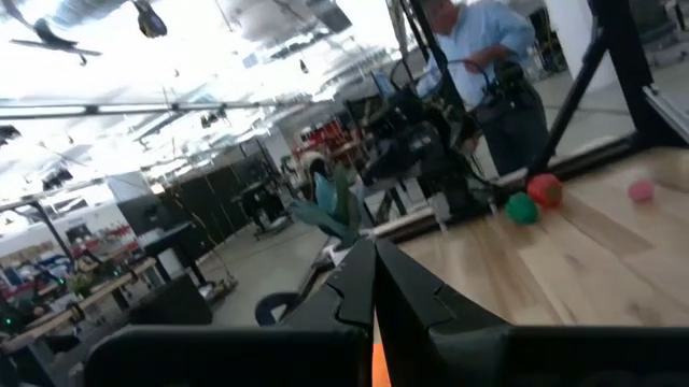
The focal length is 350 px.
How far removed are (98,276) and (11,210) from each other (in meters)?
1.327

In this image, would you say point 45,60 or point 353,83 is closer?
point 45,60

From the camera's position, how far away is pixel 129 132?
172.82 inches

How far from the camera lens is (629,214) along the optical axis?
47.1cm

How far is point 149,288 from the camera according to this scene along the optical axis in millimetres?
3563

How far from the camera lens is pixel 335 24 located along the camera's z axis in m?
4.394

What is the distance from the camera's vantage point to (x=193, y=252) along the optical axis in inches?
162.86

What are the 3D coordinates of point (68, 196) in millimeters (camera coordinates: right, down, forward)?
(-3109, -5, 3843)

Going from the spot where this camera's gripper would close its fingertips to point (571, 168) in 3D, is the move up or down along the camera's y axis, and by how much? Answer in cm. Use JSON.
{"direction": "up", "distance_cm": 7.5}

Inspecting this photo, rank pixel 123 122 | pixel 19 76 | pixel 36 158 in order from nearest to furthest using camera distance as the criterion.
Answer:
1. pixel 19 76
2. pixel 36 158
3. pixel 123 122

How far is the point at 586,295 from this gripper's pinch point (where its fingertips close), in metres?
0.372

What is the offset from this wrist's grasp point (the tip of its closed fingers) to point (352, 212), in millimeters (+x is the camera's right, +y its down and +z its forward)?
(0, 11, 552)

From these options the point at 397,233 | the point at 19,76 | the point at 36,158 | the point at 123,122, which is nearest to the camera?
the point at 397,233

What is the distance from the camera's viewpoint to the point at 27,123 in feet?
11.890

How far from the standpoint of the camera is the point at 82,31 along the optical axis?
10.489 ft

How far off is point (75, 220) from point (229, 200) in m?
1.793

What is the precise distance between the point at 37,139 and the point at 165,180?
4.404 feet

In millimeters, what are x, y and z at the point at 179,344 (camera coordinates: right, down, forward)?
(-17, 15, 34)

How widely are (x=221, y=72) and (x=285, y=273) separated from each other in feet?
9.224

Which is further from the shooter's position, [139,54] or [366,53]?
[366,53]

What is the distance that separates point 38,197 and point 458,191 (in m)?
4.591

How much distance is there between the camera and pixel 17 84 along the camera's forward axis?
10.870 ft

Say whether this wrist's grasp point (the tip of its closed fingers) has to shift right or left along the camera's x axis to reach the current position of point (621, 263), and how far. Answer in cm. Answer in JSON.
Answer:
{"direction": "right", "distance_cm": 30.1}

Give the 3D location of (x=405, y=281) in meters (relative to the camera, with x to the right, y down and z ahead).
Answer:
(0.013, 0.018, 0.076)

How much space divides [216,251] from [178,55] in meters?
2.477

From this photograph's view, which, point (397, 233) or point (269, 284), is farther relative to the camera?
point (269, 284)

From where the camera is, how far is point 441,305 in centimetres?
6.5
